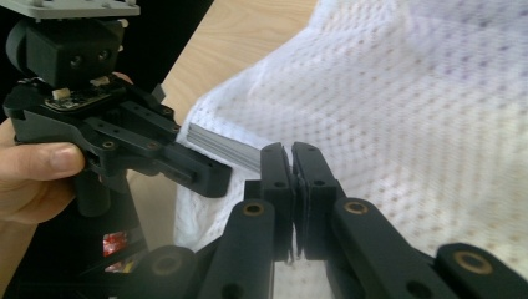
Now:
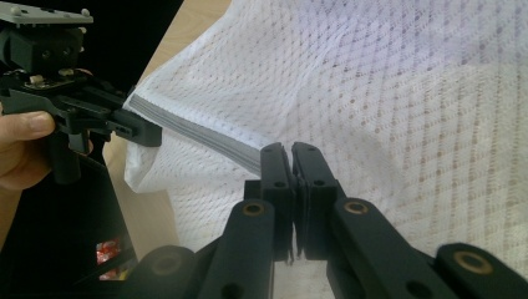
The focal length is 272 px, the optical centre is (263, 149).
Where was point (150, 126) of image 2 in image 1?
[215, 171]
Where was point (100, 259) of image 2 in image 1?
[106, 249]
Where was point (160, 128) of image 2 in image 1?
[228, 171]
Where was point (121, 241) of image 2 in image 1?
[128, 233]
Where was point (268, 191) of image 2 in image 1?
on the gripper
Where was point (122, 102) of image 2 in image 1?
[175, 131]
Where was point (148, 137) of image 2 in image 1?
[212, 186]
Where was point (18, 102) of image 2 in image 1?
[35, 128]
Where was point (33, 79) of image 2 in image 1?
[56, 94]
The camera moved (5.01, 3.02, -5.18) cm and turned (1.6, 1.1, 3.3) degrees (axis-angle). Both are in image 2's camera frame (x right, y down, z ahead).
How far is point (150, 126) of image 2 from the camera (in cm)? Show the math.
In image 1: (215, 171)
Lens distortion: small
With the camera's turn undone = (215, 171) rotated by (-1.6, -1.1, -3.3) degrees = (211, 182)
Parallax in x = 211 - 150 = 61 px
Pixels from centre = 211 - 263 = -52 px
Depth = (focal length · move right - pixels from centre · move ahead) / parallax = (272 · 5.01 - (-52) · (-5.18)) / 61 = (1362.72 - 269.36) / 61 = 1093.36 / 61 = 17.9 cm
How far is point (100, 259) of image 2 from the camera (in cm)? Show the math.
In image 1: (106, 249)
Lens distortion: small
With the camera's turn undone = (106, 249) rotated by (-1.6, -1.1, -3.3) degrees = (104, 268)
Parallax in y = 268 - 259 = 9 px, too small to triangulate
Depth by eye ≈ 138.0 cm
